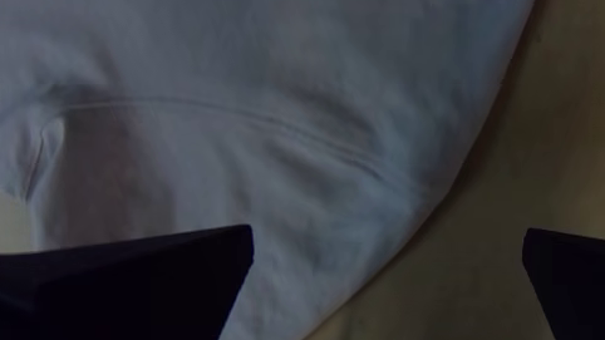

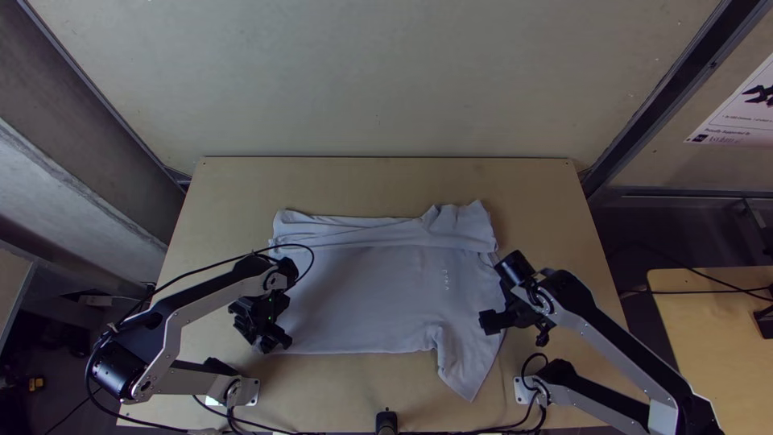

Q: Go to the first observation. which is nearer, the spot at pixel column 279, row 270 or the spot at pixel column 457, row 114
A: The spot at pixel column 457, row 114
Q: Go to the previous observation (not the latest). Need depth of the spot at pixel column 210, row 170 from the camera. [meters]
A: Around 0.179 metres
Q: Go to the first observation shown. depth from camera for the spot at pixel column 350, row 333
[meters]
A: Around 0.191 metres
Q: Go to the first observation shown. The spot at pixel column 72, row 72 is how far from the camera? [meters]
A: Around 0.181 metres
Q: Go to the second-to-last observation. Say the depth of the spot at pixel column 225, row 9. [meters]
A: Around 0.161 metres
